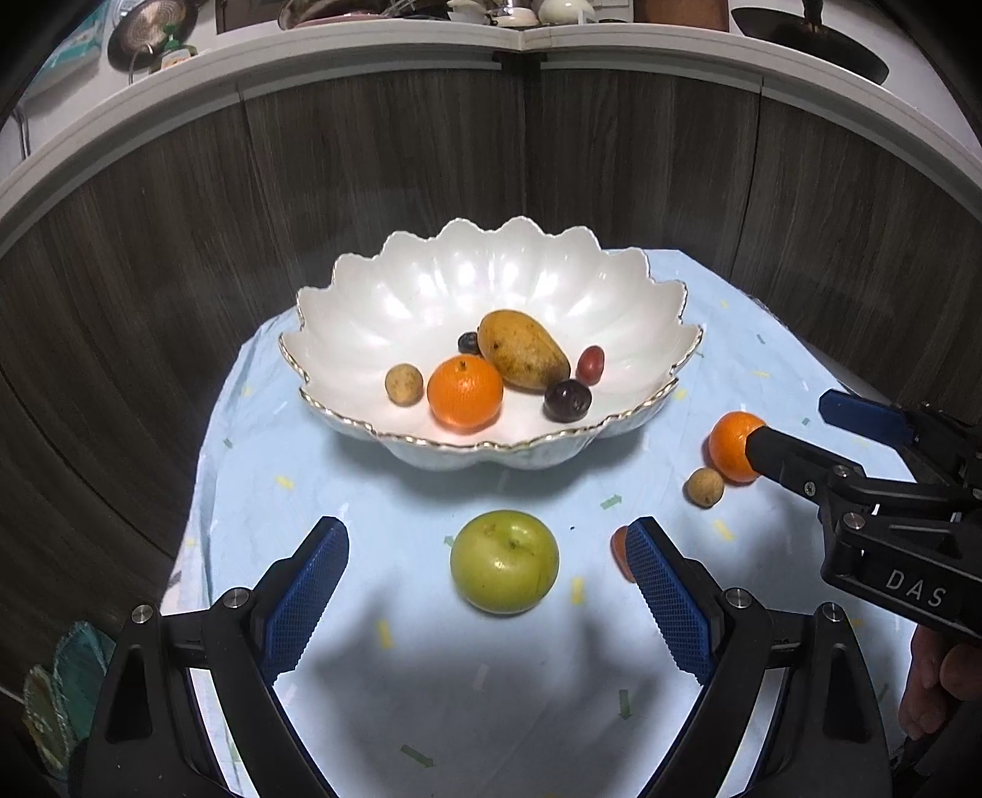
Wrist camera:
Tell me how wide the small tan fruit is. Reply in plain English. It's about 25 mm across.
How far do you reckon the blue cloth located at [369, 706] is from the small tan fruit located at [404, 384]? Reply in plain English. roughly 188 mm
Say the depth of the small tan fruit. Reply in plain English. 237 mm from the camera.
